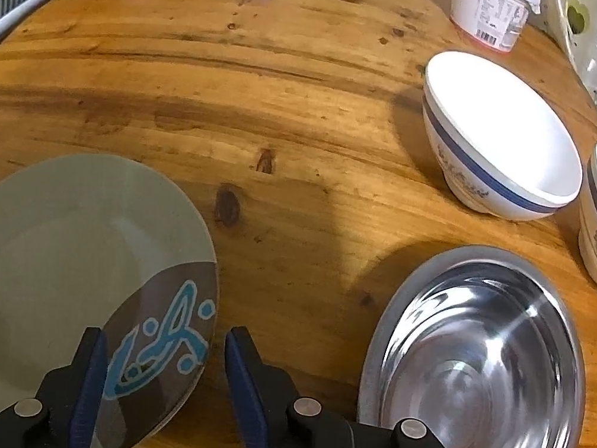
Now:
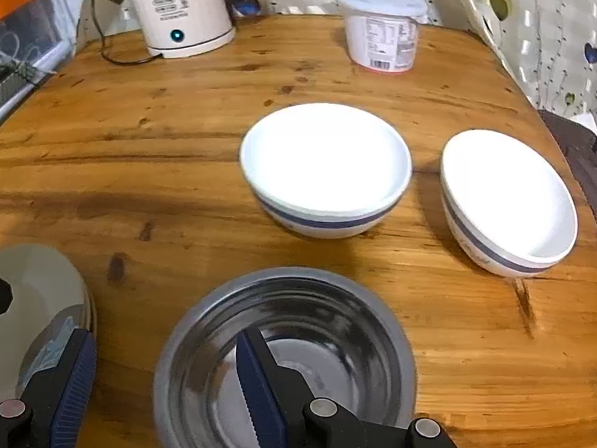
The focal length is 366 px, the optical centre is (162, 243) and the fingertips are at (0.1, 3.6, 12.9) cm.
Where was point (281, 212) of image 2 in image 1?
[480, 172]
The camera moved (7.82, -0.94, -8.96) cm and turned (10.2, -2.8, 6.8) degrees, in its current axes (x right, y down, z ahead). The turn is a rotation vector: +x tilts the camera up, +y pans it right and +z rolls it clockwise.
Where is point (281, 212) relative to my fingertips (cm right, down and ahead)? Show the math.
In image 1: (480, 172)
Lens distortion: too large to triangulate
Estimated depth ~ 19.9 cm
Right of the camera ~ 6.7 cm
Down from the camera ~ -1.7 cm
From the fingertips = (right, down, depth) - fingertips = (6.7, -1.7, 19.9) - (0.1, 3.6, 12.9) = (6.6, -5.3, 7.0) cm
Would closing now pinch that exact spot? no
